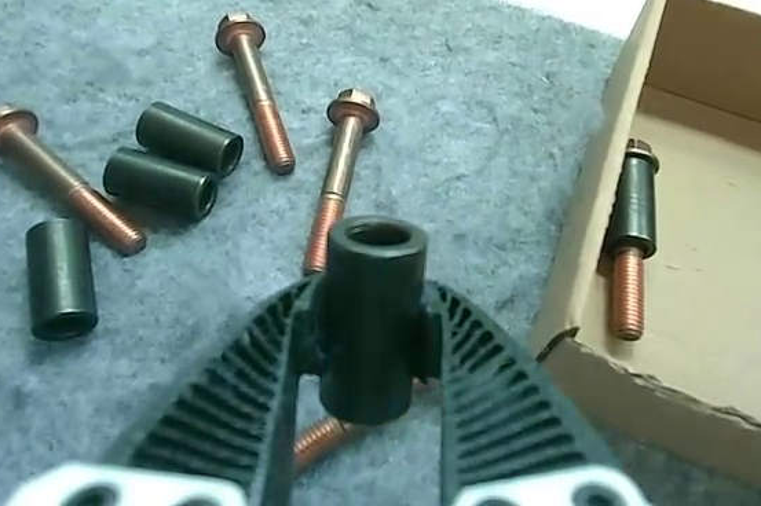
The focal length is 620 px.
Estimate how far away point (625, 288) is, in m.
0.20
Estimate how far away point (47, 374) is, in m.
0.18
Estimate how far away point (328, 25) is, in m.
0.28
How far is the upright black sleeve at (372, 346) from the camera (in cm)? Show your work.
Physical size ≈ 4.0 cm
Edges: (366, 216), (377, 424)
Size in pixels = √((377 - 366)² + (424 - 216)²) = 208 px
Depth = focal length × physical size / size in pixels = 620 × 4.0 / 208 = 11.9 cm
